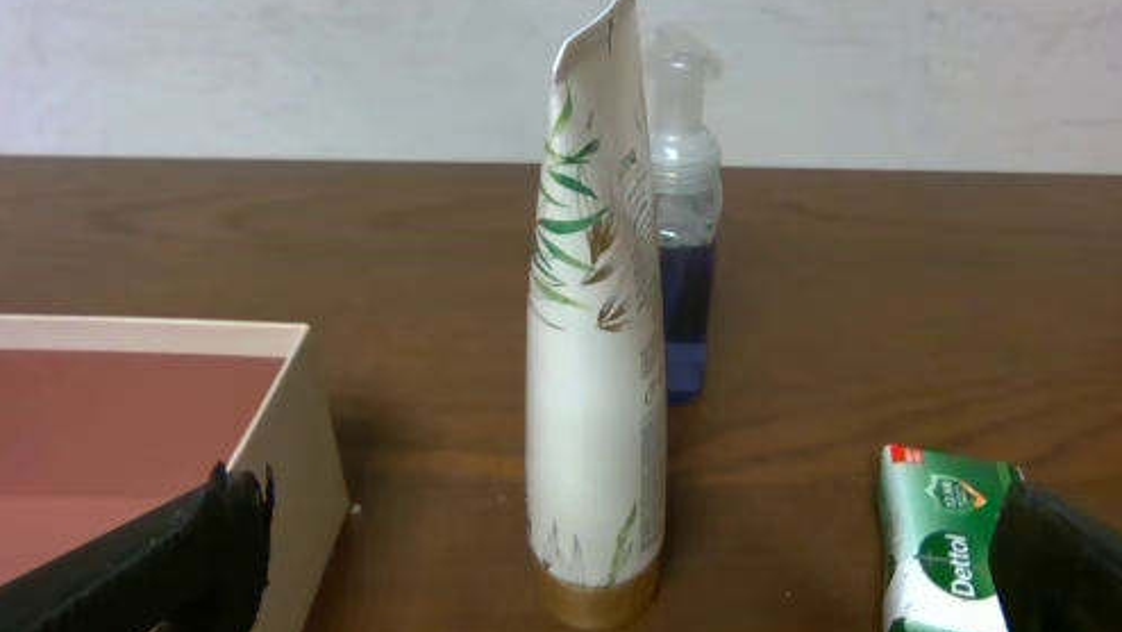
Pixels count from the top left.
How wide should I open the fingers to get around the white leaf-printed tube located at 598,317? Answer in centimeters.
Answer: I'd put it at 3.8cm.
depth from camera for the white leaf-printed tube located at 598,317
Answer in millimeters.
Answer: I'd say 199mm.
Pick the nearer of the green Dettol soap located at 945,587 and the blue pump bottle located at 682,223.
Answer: The closer one is the green Dettol soap.
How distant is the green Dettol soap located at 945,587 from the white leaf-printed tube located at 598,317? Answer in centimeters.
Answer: About 16.1cm apart.
